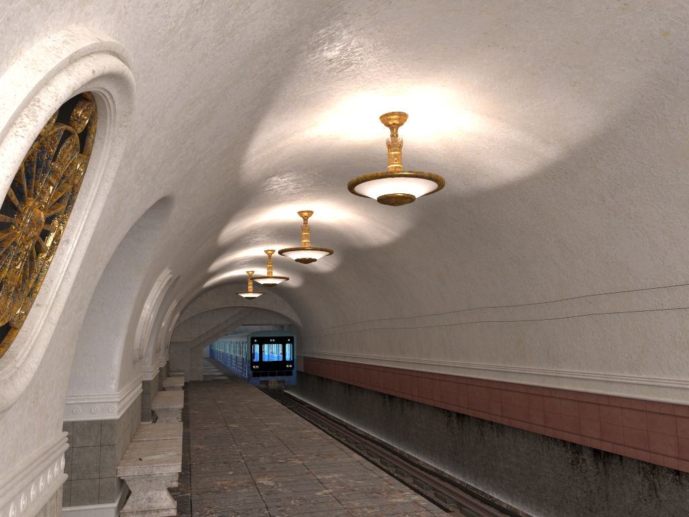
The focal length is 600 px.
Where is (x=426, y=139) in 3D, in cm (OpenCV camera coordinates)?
(95, -137, 689)

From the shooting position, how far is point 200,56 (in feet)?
9.27

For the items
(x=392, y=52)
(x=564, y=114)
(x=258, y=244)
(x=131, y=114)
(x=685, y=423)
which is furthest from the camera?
(x=258, y=244)

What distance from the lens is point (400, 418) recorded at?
14.5 m

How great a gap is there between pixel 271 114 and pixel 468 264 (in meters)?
5.48

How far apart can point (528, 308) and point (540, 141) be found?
324 centimetres

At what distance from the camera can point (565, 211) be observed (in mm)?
6868

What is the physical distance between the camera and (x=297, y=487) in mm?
6931

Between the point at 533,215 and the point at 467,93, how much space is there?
92.8 inches

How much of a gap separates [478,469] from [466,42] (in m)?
8.13

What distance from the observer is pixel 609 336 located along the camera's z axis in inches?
280

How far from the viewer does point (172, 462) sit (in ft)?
19.6

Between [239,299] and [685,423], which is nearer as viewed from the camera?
[685,423]

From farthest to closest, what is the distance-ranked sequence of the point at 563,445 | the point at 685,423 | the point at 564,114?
the point at 563,445 > the point at 685,423 > the point at 564,114

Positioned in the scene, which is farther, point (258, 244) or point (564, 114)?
point (258, 244)

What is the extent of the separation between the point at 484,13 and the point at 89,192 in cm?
321

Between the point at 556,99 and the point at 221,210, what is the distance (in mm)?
4418

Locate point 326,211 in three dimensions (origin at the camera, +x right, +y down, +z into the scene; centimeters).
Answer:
(-32, -86, 1081)

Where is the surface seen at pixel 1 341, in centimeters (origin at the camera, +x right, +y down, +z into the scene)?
(-119, 29, 208)

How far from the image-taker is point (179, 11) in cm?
225

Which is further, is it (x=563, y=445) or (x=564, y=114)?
(x=563, y=445)

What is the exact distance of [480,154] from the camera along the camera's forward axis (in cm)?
689

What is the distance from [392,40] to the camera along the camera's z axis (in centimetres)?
449
